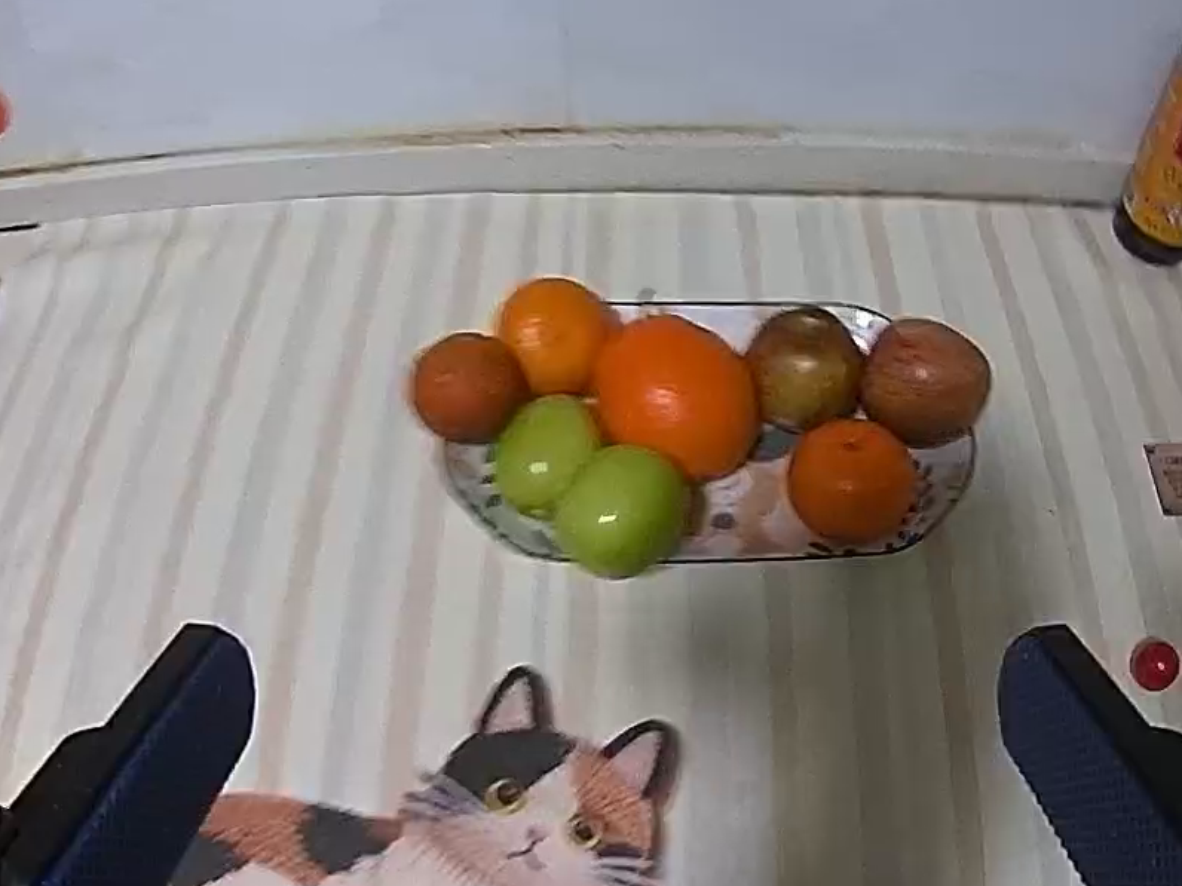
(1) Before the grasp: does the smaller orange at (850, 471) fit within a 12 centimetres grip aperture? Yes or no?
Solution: yes
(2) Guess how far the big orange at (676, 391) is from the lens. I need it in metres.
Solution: approximately 0.411 metres
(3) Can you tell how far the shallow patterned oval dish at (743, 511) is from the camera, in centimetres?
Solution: approximately 44.4 centimetres
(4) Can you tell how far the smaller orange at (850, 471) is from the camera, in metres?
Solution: approximately 0.402 metres
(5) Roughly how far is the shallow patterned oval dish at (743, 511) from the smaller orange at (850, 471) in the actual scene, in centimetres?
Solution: approximately 6.5 centimetres
